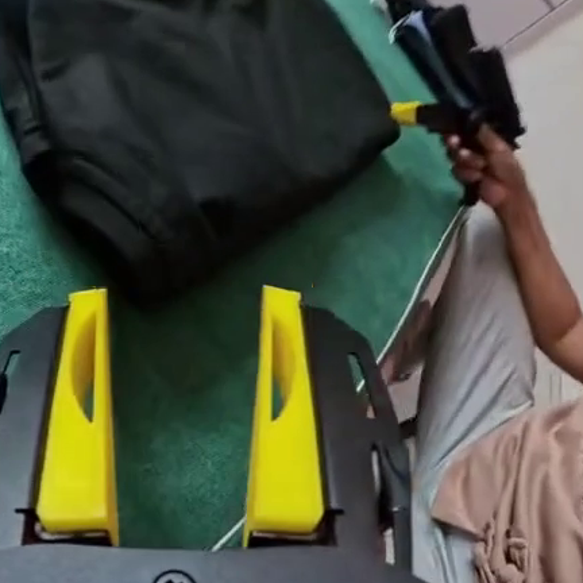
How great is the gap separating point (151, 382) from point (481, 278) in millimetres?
658

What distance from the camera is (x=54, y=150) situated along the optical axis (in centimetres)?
18.7

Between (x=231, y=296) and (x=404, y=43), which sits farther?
(x=404, y=43)

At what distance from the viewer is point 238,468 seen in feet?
0.803

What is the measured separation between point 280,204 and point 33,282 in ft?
0.647

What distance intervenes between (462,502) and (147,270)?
0.538 m

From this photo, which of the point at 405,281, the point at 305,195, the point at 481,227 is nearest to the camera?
the point at 305,195

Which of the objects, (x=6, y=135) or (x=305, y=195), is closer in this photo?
(x=6, y=135)

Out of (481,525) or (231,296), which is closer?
(231,296)

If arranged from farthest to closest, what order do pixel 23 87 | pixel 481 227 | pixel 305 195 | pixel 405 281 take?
pixel 481 227, pixel 405 281, pixel 305 195, pixel 23 87

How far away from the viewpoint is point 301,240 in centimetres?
36.8

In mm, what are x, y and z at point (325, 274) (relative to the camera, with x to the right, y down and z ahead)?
(34, -16, 375)

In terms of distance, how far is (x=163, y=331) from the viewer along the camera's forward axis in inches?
9.51

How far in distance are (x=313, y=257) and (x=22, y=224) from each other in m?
0.259

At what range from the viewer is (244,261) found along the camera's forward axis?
12.29 inches

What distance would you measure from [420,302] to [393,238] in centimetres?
9.5

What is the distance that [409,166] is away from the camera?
620mm

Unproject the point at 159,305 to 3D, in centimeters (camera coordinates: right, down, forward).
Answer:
(-8.9, 1.0, 24.6)

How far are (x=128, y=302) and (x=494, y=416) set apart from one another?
0.628 meters

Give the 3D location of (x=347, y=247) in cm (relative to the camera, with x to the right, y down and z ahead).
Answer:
(6.2, -4.7, 41.5)

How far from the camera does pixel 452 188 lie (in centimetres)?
72.6

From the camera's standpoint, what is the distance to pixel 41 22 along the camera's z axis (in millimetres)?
204

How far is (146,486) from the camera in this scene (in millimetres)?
200
